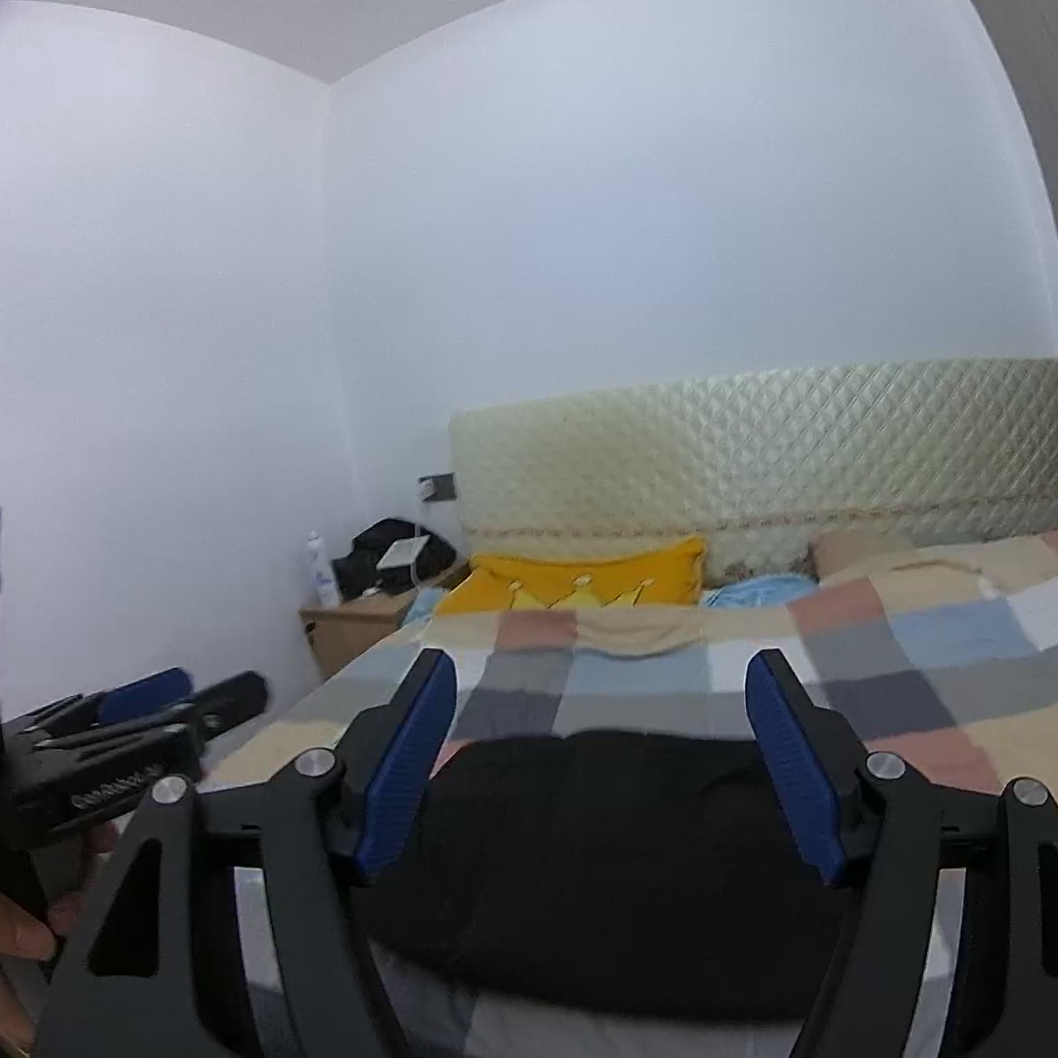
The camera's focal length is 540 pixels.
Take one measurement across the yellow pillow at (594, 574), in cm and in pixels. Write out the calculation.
Real span: about 60.0 cm
Edge pixels: (466, 579), (701, 570)
Span in pixels = sqrt((701 - 466)^2 + (579 - 570)^2) = 235 px
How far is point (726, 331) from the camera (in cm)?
129.9
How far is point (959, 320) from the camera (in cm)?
110.3
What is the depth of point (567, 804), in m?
0.45
